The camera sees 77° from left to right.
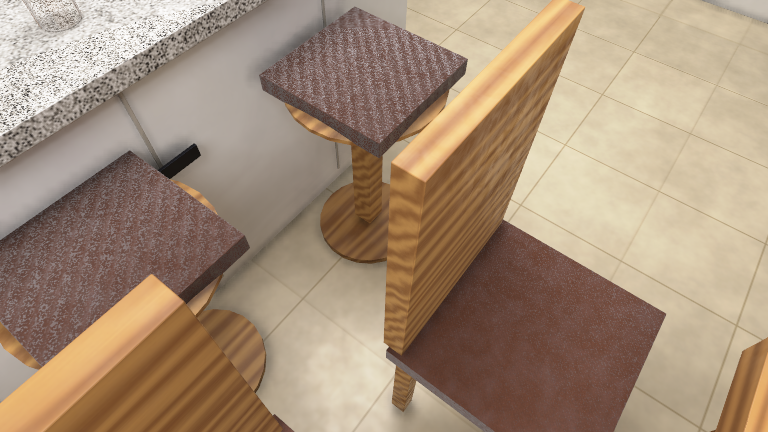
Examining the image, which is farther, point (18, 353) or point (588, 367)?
point (588, 367)

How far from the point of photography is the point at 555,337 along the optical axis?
106.8cm

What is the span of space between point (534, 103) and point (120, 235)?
31.63 inches

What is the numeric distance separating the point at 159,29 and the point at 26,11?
28.5cm

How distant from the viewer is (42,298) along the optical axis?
855 millimetres

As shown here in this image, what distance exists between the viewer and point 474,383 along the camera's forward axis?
1009 millimetres

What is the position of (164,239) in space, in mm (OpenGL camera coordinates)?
(-422, -45, -928)

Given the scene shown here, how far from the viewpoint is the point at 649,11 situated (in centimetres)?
261.9

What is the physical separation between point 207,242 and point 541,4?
2.42 meters

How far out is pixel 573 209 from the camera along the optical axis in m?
1.86

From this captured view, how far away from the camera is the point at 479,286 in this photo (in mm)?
1136

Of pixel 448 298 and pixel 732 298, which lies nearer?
pixel 448 298

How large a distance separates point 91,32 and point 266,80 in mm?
382

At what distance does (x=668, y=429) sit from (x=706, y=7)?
7.723ft

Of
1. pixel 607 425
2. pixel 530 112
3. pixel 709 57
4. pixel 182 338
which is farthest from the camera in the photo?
pixel 709 57

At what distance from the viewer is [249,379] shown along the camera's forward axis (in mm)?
1450

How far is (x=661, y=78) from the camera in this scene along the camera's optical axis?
2.31 metres

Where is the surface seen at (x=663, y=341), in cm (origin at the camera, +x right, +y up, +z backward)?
(90.7, -40.7, -156.5)

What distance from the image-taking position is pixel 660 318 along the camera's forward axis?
1.10 meters

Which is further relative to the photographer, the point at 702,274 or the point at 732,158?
the point at 732,158

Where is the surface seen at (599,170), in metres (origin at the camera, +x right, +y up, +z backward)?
(0.882, 0.186, -1.973)

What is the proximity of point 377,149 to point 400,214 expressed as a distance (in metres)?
0.49

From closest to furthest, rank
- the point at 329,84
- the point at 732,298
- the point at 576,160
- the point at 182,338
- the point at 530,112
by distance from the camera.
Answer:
the point at 182,338 < the point at 530,112 < the point at 329,84 < the point at 732,298 < the point at 576,160
